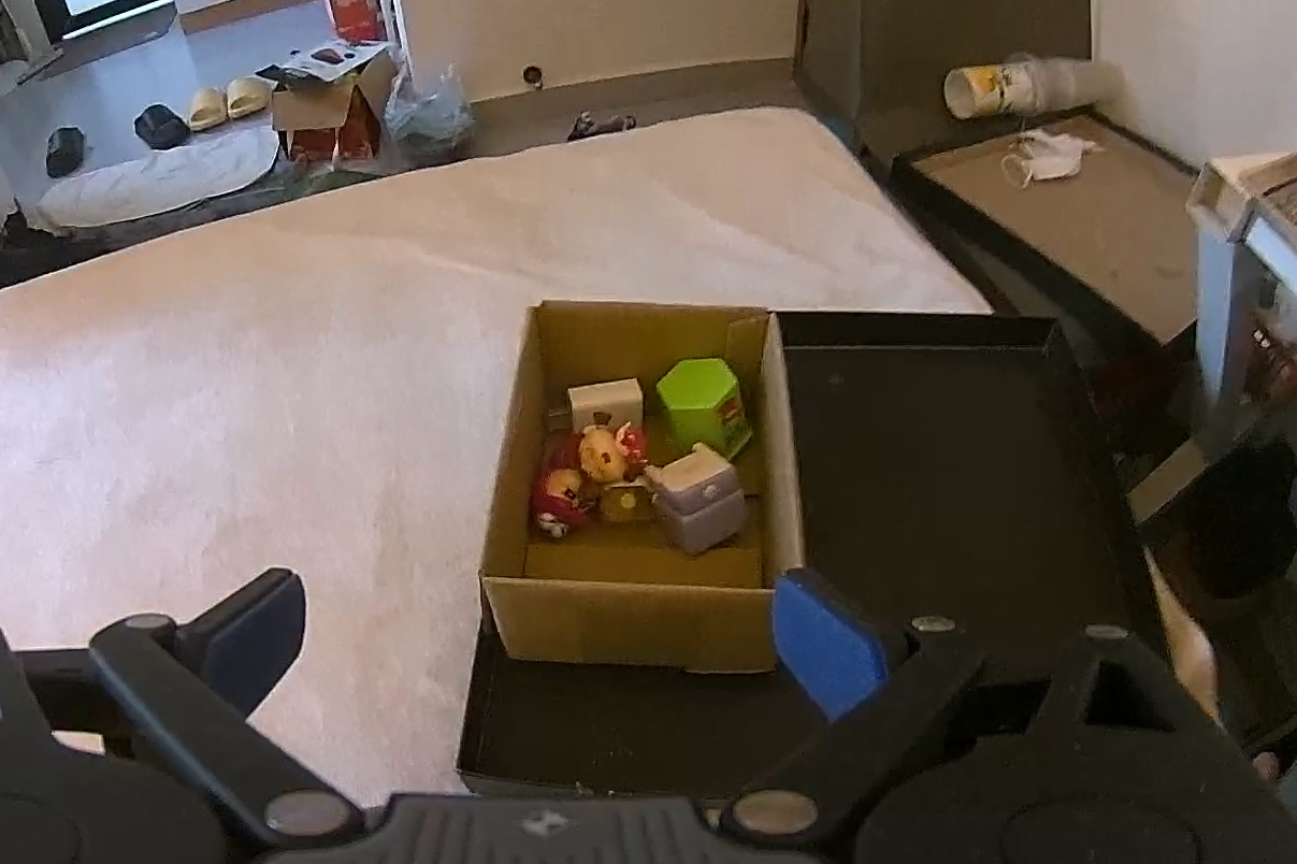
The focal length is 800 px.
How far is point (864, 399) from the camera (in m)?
0.51
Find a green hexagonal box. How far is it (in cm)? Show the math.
Location: (705, 401)
Edges: (667, 419), (743, 399)
Size in pixels = √((743 − 667)² + (419 − 399)²) = 79 px
True size ≈ 4.6 cm
Depth = focal length × true size ÷ size in pixels = 800 × 4.6 ÷ 79 = 46.6 cm
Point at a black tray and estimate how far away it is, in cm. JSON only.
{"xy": [952, 465], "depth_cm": 46.4}
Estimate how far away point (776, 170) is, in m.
0.69
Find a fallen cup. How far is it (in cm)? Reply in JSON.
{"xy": [1027, 84], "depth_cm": 74.3}
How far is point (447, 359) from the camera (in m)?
0.58
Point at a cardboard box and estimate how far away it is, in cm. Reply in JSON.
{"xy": [630, 616], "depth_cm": 34.4}
